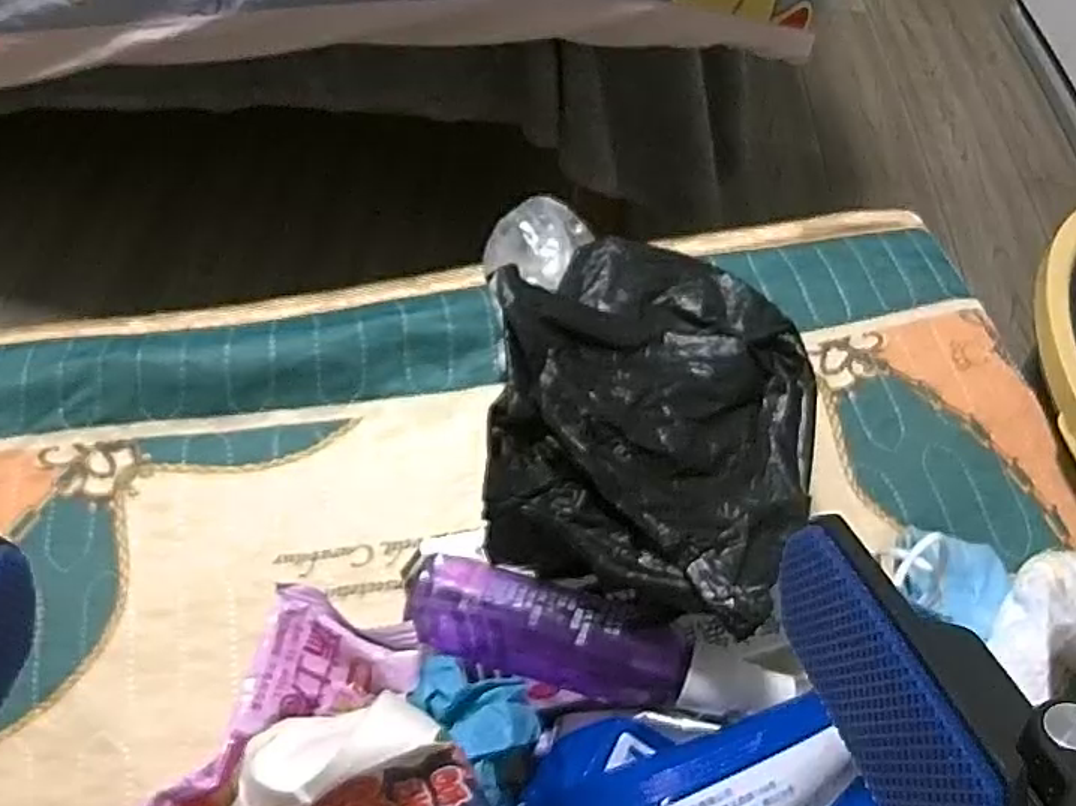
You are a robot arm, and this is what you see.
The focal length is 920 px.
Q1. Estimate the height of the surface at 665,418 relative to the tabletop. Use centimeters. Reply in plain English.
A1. The surface at 665,418 is 7 centimeters above the tabletop.

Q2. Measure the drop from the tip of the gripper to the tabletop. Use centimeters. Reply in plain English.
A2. To bring its tips level with the tabletop, the hand must descend 19 centimeters.

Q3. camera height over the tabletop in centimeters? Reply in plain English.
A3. The lens's height over the tabletop is 31 centimeters.

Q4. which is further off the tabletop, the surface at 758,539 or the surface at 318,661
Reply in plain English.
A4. Of the surface at 758,539 and the surface at 318,661, the surface at 758,539 is higher.

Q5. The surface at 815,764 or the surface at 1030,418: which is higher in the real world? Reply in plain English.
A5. The one that's higher is the surface at 815,764.

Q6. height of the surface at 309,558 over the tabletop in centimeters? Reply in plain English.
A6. The surface at 309,558 is 0 centimeters above the tabletop.

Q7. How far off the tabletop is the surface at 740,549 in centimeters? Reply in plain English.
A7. Measured up from the tabletop, the surface at 740,549 is at 7 centimeters.

